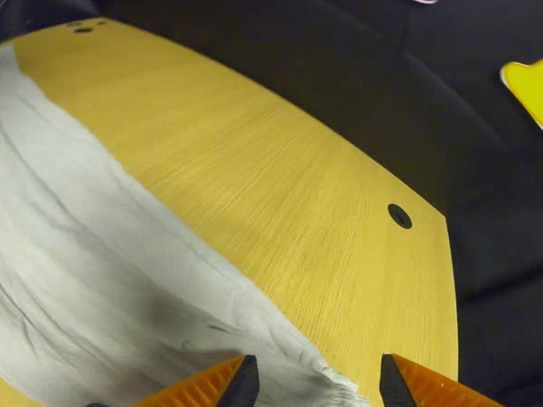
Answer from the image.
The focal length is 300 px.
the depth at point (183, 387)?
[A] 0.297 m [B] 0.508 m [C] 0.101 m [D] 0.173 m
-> C
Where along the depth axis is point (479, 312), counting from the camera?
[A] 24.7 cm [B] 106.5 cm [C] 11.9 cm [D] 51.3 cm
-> D
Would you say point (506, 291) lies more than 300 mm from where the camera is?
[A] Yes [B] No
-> A
